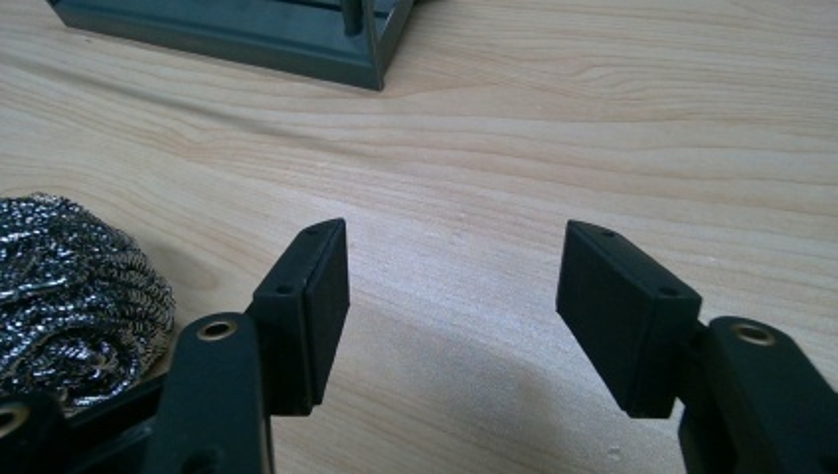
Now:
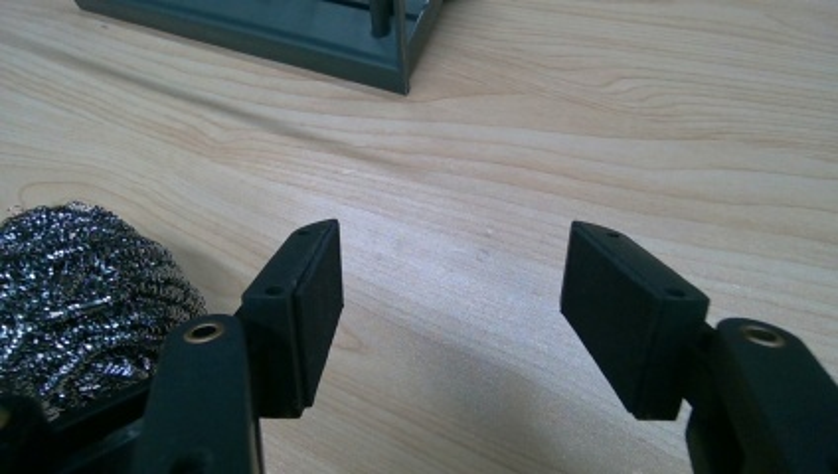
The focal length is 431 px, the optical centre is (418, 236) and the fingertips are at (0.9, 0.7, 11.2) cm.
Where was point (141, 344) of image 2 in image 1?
[98, 327]
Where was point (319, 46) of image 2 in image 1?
[294, 47]
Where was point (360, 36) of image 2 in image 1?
[334, 36]
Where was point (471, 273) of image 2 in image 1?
[443, 256]
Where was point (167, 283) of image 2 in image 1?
[128, 268]
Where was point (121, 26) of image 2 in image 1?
[105, 40]
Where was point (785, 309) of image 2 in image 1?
[761, 278]
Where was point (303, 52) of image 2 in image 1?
[279, 54]
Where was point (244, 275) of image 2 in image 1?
[215, 268]
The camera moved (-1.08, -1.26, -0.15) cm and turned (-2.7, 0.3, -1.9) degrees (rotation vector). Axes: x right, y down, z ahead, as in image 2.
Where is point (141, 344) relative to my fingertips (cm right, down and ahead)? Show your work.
Same point in image 1: (98, 327)
Lens distortion: small
Without the rotation = (98, 327) rotated by (2.7, -0.3, 1.9) degrees = (95, 296)
Disparity in y = 296 - 344 = -48 px
Pixels from centre = 296 - 236 = 60 px
Depth = (focal length · move down - pixels from centre · move ahead) / disparity = (431 · (-1.26) - 60 · (-0.15)) / (-48) = (-543.06 - (-9)) / (-48) = -534.06 / (-48) = 11.1 cm
Right of the camera = (x - centre x) · depth / focal length = (141 - 418) · 11.1 / 431 = -7.1 cm
Down from the camera = (y - centre y) · depth / focal length = (344 - 236) · 11.1 / 431 = 2.8 cm
Offset = (right, down, depth) - fingertips = (-7.1, 2.8, 11.1) - (0.9, 0.7, 11.2) = (-8.0, 2.1, -0.1) cm
Between the fingers? no
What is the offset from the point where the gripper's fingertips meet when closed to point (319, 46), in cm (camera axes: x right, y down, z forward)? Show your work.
Same point in image 1: (294, 47)
Lens distortion: small
Without the rotation = (294, 47) rotated by (2.7, -0.3, 1.9) degrees = (296, 18)
Disparity in y = 18 - 46 = -28 px
Pixels from centre = 18 - 236 = -218 px
Depth = (focal length · move down - pixels from centre · move ahead) / disparity = (431 · (-1.26) - (-218) · (-0.15)) / (-28) = (-543.06 - 32.7) / (-28) = -575.76 / (-28) = 20.6 cm
Right of the camera = (x - centre x) · depth / focal length = (319 - 418) · 20.6 / 431 = -4.7 cm
Down from the camera = (y - centre y) · depth / focal length = (46 - 236) · 20.6 / 431 = -9.1 cm
Offset = (right, down, depth) - fingertips = (-4.7, -9.1, 20.6) - (0.9, 0.7, 11.2) = (-5.6, -9.8, 9.4) cm
Between the fingers? no
